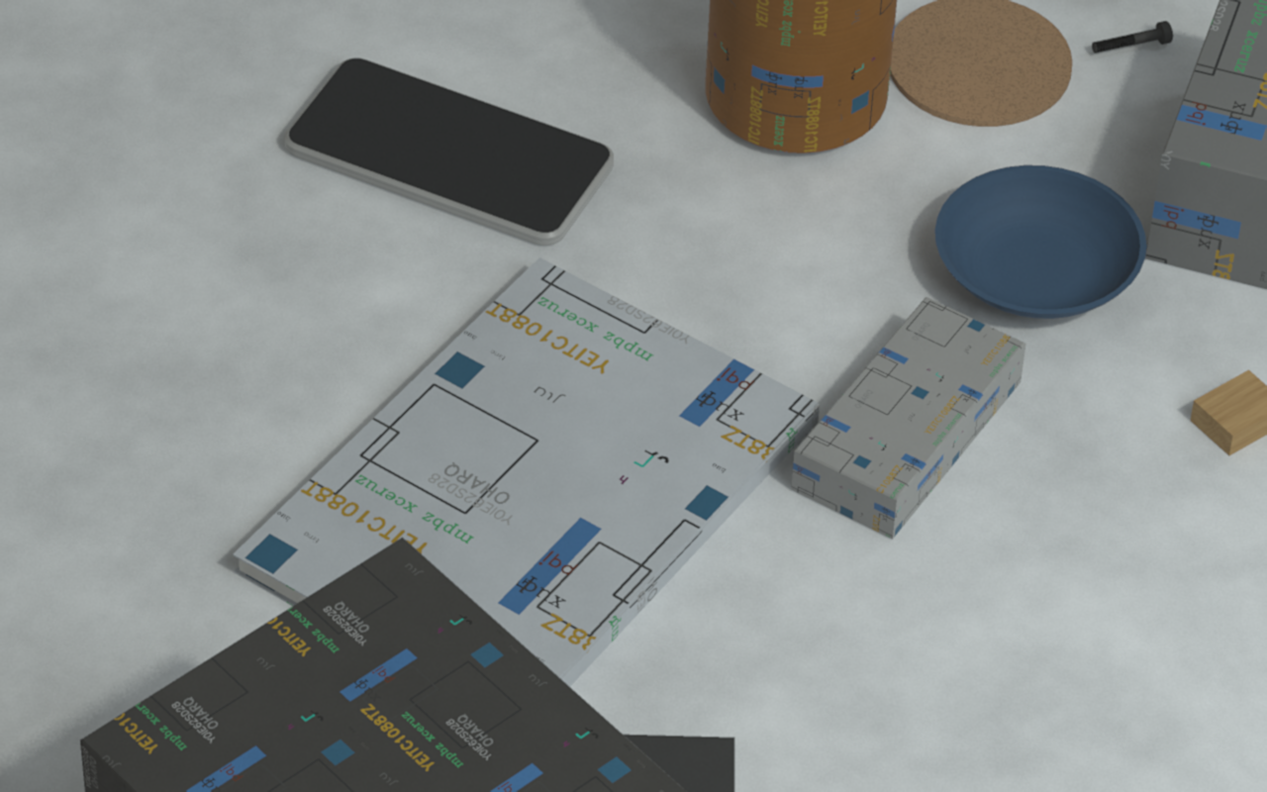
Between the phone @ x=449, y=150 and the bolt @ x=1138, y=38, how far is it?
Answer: The distance is about 0.35 metres.
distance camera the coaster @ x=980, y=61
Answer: Its depth is about 2.21 metres.
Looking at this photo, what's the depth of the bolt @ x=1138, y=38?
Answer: Estimated at 2.22 metres.
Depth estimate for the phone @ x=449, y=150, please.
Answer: Estimated at 2.15 metres.
